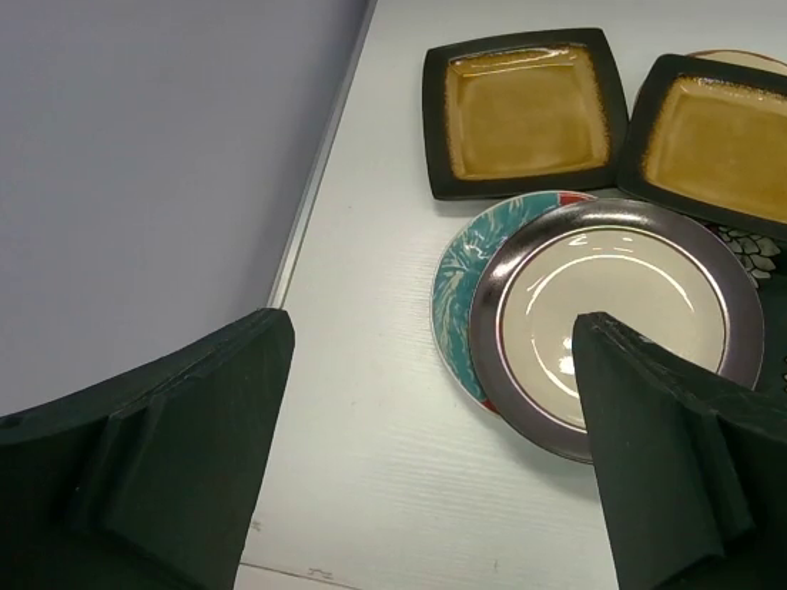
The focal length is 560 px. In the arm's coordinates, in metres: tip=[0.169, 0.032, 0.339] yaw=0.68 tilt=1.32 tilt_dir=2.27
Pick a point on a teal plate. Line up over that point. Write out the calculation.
Teal plate: pixel (464, 261)
Spot straight below the gripper: (487, 451)
Offset right in the image ≈ -0.016 m
Offset up in the image ≈ 0.160 m
Image right, in the arm's axes = (cos(yaw), sin(yaw)) = (cos(0.68), sin(0.68)) = (0.778, 0.629)
Image up, in the arm's axes = (-sin(yaw), cos(yaw)) = (-0.629, 0.778)
Move = offset right * image right + offset up * image up = -0.016 * (0.778, 0.629) + 0.160 * (-0.629, 0.778) = (-0.113, 0.114) m
New position = tip + move = (0.169, 0.032) + (-0.113, 0.114) = (0.056, 0.146) m
Length of the move = sqrt((-0.113)^2 + 0.114^2) = 0.161 m
Lined up already (within 0.02 m)? 0.161 >= 0.02, so no
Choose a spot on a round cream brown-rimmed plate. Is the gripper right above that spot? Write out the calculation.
Round cream brown-rimmed plate: pixel (632, 261)
Spot straight below the gripper: (487, 451)
Offset right in the image ≈ 0.127 m
Offset up in the image ≈ 0.146 m
Image right, in the arm's axes = (cos(yaw), sin(yaw)) = (cos(0.68), sin(0.68)) = (0.778, 0.629)
Image up, in the arm's axes = (-sin(yaw), cos(yaw)) = (-0.629, 0.778)
Move = offset right * image right + offset up * image up = 0.127 * (0.778, 0.629) + 0.146 * (-0.629, 0.778) = (0.007, 0.193) m
New position = tip + move = (0.169, 0.032) + (0.007, 0.193) = (0.176, 0.225) m
Length of the move = sqrt(0.007^2 + 0.193^2) = 0.193 m
Lined up (within 0.02 m)? 0.193 >= 0.02, so no
